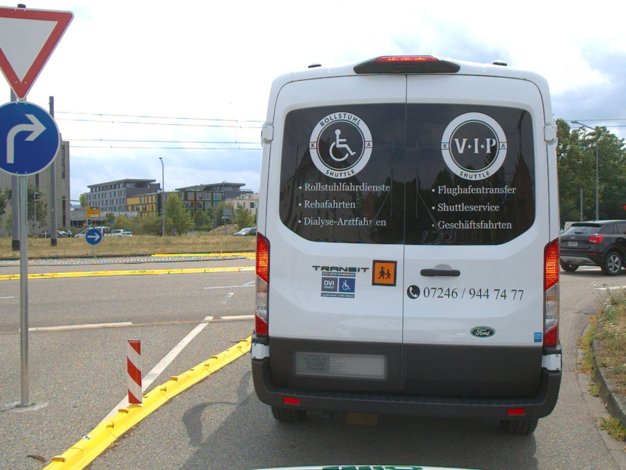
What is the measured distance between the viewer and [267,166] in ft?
13.1

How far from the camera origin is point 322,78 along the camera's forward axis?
4015 mm

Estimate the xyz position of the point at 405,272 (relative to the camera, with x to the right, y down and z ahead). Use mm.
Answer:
(565, 214, 3816)

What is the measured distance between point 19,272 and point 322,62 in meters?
17.4

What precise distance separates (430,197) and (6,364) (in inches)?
211

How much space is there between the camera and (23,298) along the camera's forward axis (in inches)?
509

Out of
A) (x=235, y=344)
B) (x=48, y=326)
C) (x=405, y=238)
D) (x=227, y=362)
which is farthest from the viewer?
(x=48, y=326)

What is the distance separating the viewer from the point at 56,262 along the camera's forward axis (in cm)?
2191

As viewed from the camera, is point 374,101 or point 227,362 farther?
point 227,362

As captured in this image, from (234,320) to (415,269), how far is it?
647 cm

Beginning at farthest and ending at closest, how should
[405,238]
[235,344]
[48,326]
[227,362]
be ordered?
[48,326] > [235,344] > [227,362] > [405,238]

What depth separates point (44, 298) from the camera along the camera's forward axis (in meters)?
13.0

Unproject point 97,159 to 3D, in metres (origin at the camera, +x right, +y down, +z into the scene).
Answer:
(-1.85, -0.62, 5.52)

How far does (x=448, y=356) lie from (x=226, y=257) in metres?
20.3

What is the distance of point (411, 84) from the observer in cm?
385

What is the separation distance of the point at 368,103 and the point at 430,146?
0.47 m

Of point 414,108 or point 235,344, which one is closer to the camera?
point 414,108

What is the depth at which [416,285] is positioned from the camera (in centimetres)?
381

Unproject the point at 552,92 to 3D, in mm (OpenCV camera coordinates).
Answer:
(1479, -838, 3846)

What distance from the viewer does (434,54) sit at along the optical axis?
3.84 m

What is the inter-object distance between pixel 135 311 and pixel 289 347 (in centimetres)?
761

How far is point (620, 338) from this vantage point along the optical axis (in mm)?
7179
